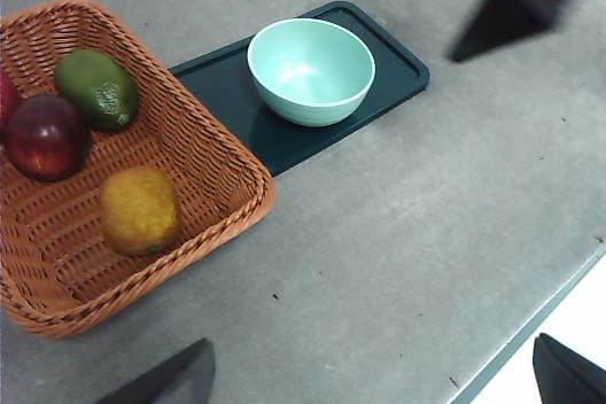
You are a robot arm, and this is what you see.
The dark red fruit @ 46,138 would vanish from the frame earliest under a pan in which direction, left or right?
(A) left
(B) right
B

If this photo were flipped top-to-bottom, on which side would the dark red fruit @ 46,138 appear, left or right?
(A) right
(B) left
B

